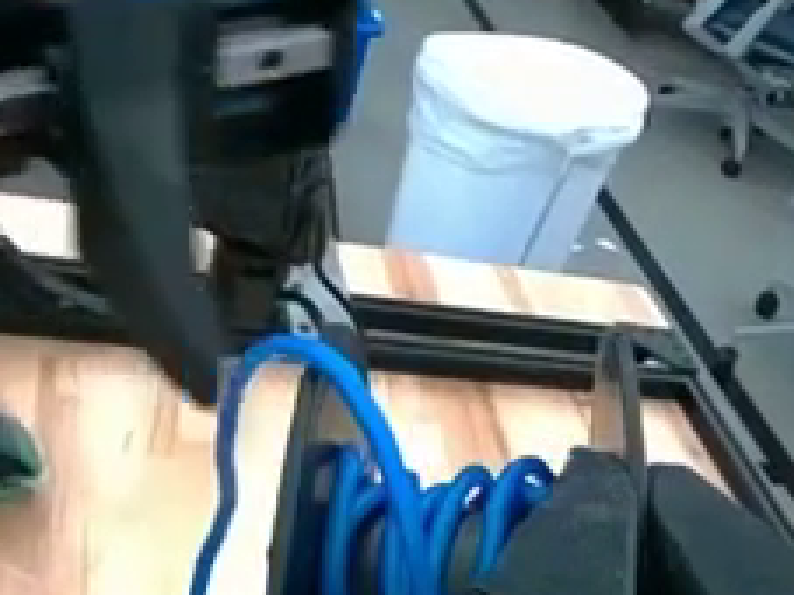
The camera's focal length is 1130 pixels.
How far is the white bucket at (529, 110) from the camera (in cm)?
203.2
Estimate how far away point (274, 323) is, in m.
0.81
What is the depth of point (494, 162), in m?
1.96
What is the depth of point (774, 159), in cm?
401.8
